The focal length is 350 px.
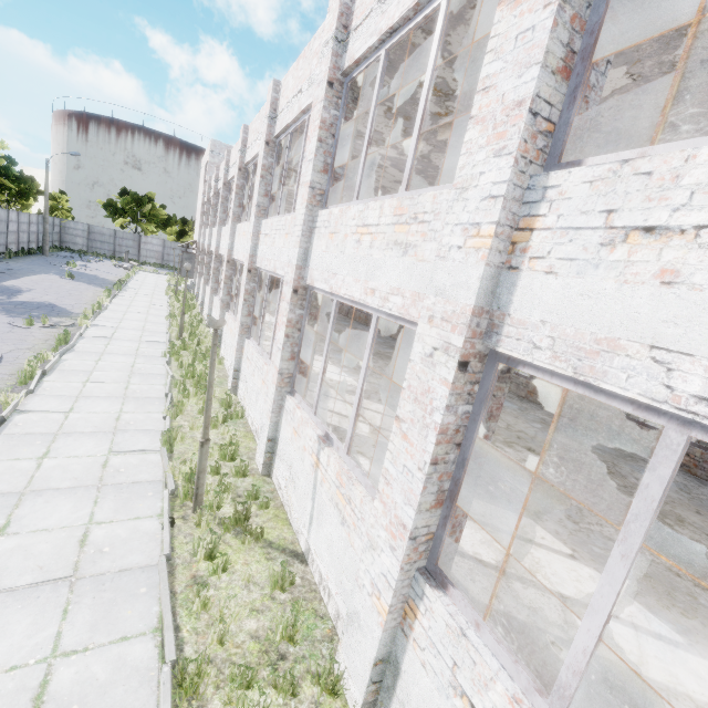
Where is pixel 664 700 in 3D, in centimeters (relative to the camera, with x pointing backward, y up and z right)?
(-333, -327, 292)

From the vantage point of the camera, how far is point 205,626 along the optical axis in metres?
4.29

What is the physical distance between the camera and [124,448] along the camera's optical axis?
24.0ft

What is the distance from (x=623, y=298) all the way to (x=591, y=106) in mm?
1711

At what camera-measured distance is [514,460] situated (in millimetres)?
7914

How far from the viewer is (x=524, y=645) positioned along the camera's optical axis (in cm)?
359

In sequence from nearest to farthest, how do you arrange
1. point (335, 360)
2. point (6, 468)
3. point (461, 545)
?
1. point (461, 545)
2. point (6, 468)
3. point (335, 360)

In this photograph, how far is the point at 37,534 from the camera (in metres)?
5.00

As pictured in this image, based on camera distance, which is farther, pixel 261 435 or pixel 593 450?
pixel 593 450

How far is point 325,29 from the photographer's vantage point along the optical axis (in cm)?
614

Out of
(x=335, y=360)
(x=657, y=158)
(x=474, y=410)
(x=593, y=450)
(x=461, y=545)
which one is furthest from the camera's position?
(x=335, y=360)

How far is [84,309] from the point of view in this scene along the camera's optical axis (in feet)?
55.8

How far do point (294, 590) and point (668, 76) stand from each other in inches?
347

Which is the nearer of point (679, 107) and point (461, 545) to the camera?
point (461, 545)

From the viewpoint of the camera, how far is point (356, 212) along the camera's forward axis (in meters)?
5.00

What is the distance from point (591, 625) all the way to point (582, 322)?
183cm

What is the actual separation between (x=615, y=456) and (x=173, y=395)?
12.5 metres

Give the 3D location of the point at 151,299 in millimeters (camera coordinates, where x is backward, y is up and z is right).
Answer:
(-24328, 3763, -13951)

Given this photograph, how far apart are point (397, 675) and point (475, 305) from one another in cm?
362

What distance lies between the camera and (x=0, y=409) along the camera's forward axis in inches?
308

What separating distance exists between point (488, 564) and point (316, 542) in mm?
2404

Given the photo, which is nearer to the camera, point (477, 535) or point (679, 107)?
point (477, 535)

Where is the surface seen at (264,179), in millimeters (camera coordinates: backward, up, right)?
(-10000, 4922, -2516)
